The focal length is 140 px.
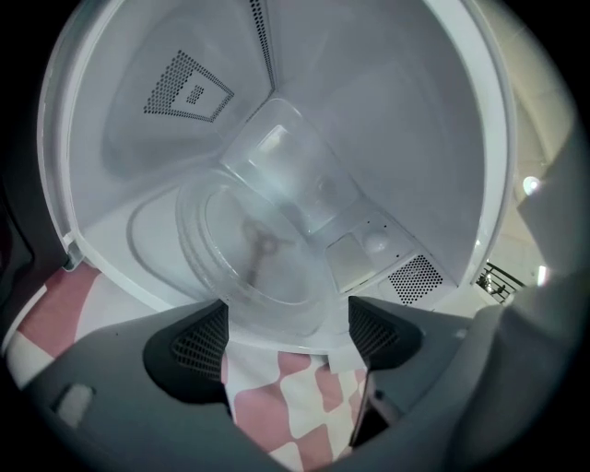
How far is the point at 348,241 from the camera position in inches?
9.97

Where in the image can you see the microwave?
(442, 167)

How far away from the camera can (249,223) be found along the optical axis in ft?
0.68

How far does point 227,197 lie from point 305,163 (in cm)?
17.5

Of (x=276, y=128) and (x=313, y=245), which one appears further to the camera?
(x=313, y=245)

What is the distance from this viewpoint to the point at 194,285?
9.6 cm

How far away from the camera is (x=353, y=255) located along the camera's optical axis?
0.739 feet

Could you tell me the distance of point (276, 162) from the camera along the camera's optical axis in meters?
0.27

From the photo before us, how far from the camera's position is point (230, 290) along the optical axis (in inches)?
4.71

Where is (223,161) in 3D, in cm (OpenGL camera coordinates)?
(-13.5, 14.7, -24.4)

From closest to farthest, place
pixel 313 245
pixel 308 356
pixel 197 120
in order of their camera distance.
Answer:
pixel 197 120 < pixel 308 356 < pixel 313 245

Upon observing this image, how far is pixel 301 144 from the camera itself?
252 millimetres

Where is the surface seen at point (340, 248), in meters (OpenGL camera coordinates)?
(0.094, -0.026, -0.257)

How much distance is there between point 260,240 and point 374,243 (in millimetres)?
181

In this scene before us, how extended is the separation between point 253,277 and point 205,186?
0.471ft

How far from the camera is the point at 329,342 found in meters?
0.16

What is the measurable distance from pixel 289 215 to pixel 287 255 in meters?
0.13

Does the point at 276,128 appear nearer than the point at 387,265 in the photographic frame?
No
